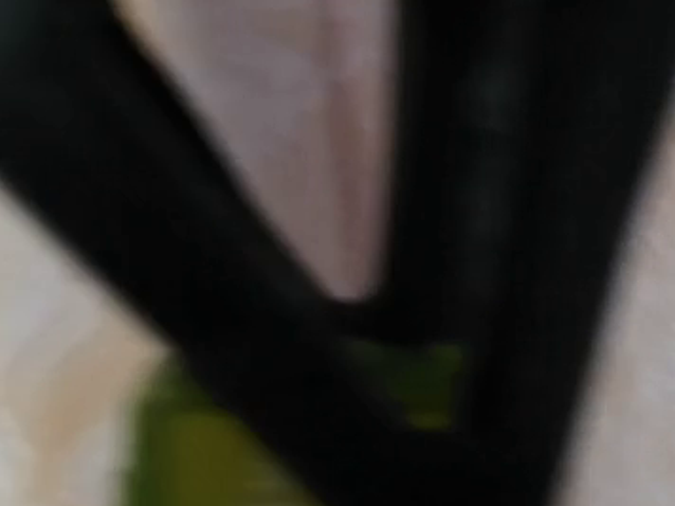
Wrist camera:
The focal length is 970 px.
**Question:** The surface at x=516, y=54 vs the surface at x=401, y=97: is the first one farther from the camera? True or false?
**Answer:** False.

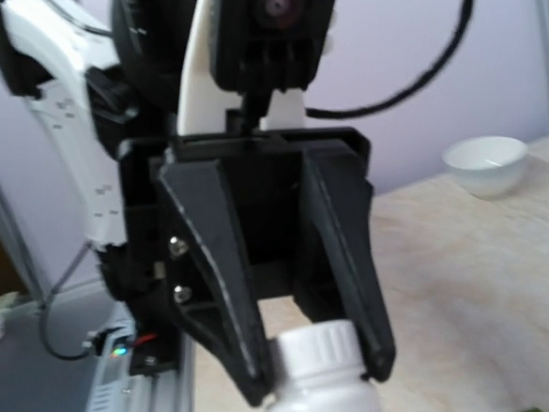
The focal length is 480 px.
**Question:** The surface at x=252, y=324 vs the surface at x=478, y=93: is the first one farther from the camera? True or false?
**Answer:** False.

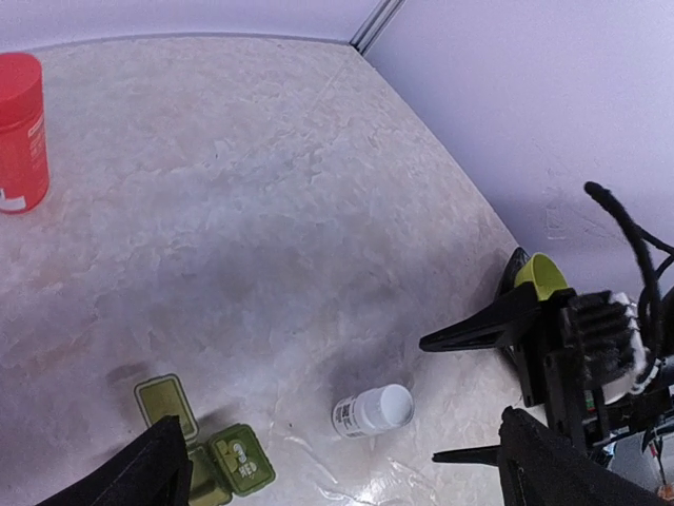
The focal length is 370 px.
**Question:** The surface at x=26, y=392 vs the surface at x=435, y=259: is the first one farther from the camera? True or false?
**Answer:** False.

